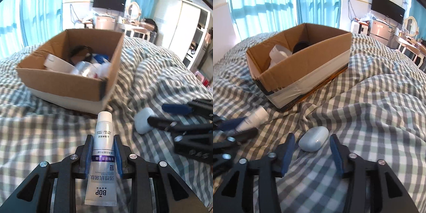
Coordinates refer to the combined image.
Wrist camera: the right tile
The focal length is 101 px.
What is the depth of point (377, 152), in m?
0.09
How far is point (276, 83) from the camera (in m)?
0.14
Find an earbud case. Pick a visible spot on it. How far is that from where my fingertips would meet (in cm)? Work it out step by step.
Where the fingertips would meet: pixel (313, 138), depth ≈ 12.9 cm
Earbud case: pixel (313, 141), depth ≈ 13.9 cm
Forward = object depth − fingertip depth = 13.9 − 12.9 = 1.0 cm
Right of the fingertips ≈ 0.0 cm
Down from the fingertips ≈ 0.7 cm
Total distance = √(forward² + right² + down²) = √(1.0² + 0.0² + 0.7²) = 1.2 cm
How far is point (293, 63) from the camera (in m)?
0.14
